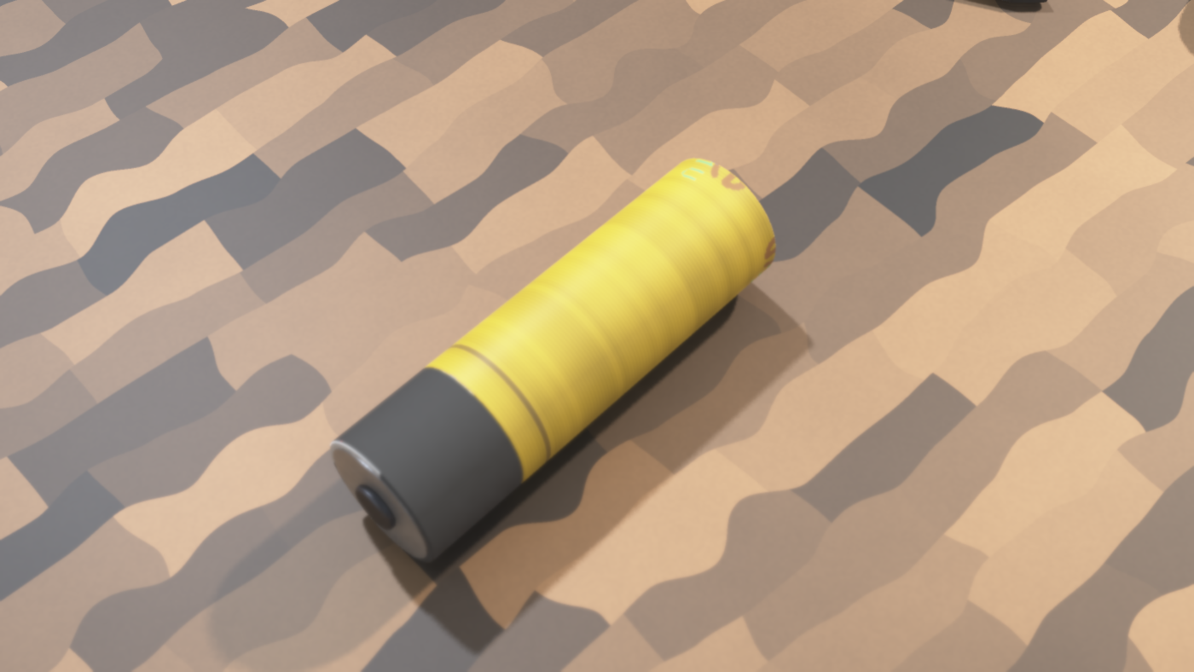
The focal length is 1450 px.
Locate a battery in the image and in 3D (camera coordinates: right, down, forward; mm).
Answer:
(553, 357), at (-6, 3, 197)

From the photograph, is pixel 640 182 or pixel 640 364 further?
pixel 640 182

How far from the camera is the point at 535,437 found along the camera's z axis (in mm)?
196

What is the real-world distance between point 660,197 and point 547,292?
0.079 feet

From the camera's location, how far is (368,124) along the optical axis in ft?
0.815

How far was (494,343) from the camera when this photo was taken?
7.77 inches

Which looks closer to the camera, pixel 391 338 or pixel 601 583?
pixel 601 583

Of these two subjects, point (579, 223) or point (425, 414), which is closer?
point (425, 414)

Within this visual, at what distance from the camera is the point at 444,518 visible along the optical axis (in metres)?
0.189

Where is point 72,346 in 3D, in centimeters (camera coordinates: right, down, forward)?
(-8.1, 0.2, 22.2)

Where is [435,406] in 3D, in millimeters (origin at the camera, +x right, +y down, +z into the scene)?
(-21, 9, 191)

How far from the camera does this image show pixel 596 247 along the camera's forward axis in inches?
8.17

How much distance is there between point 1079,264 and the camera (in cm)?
23.0

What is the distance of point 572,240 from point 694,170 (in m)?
0.028

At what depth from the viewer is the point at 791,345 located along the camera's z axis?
0.728ft

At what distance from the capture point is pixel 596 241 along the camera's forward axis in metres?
0.209
